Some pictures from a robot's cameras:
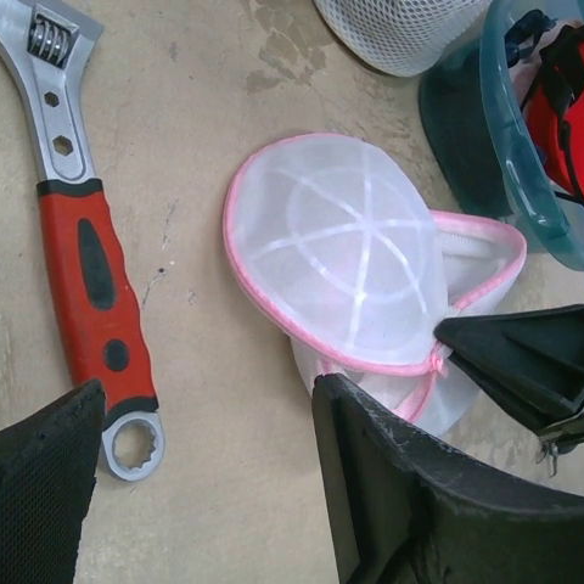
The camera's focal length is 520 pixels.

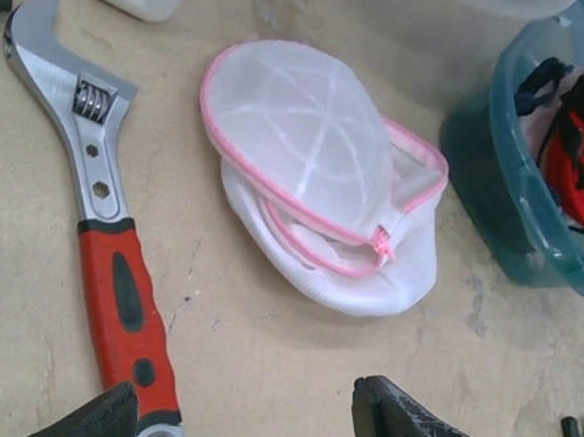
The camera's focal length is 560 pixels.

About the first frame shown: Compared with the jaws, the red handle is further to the left in the image.
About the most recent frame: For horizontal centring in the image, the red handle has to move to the right.
